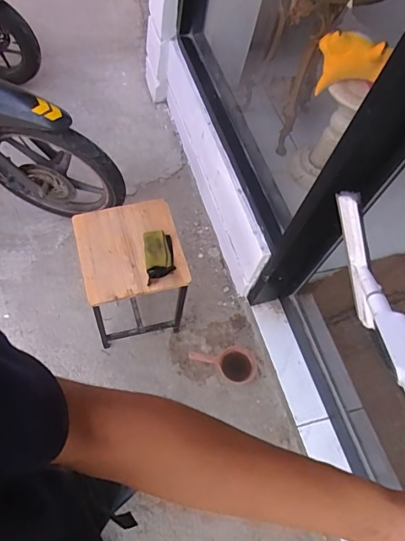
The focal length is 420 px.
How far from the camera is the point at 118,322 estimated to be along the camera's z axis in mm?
1521

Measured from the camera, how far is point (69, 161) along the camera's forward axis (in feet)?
4.633

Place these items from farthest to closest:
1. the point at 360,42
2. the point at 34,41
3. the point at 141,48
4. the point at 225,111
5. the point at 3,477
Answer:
the point at 141,48
the point at 34,41
the point at 225,111
the point at 360,42
the point at 3,477

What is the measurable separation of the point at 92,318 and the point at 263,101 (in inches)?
49.57

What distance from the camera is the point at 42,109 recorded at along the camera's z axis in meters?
1.155

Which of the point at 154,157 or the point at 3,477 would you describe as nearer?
the point at 3,477

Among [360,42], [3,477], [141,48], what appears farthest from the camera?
[141,48]

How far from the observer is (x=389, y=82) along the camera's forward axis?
769 millimetres

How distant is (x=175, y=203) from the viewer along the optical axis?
181.5 cm

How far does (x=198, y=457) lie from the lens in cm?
35.9

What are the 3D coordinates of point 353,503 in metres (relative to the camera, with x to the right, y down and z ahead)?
(0.125, 0.194, 0.378)

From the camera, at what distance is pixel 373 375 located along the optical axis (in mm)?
1467

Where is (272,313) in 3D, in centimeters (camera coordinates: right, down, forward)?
(24.5, 15.0, 155.8)

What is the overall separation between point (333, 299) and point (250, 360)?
39.7cm

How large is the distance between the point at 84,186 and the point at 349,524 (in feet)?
4.407

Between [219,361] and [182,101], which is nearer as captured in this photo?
[219,361]

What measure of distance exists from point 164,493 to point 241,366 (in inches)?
43.80

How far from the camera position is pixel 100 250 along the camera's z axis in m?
1.169

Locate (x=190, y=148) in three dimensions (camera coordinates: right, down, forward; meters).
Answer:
(-0.056, -0.543, 1.871)

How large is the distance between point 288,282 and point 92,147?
77.5 cm

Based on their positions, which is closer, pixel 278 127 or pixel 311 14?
pixel 311 14

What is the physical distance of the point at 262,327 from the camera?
154.3 centimetres

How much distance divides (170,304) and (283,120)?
1.010 m
